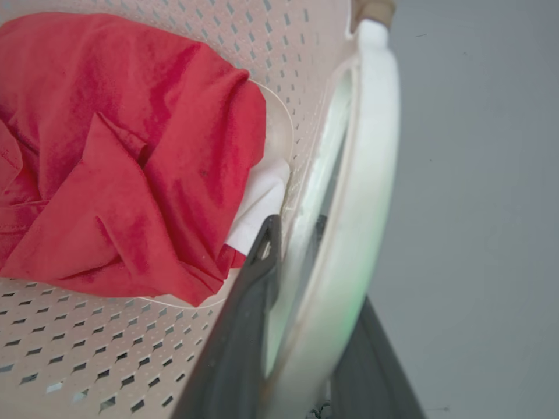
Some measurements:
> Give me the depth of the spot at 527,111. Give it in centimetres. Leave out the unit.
46.8
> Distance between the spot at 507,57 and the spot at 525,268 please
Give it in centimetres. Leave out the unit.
36.7
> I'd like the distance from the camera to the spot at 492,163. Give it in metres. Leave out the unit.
0.434
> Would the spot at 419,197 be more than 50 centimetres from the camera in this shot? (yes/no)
No
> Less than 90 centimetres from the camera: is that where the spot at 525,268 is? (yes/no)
Yes
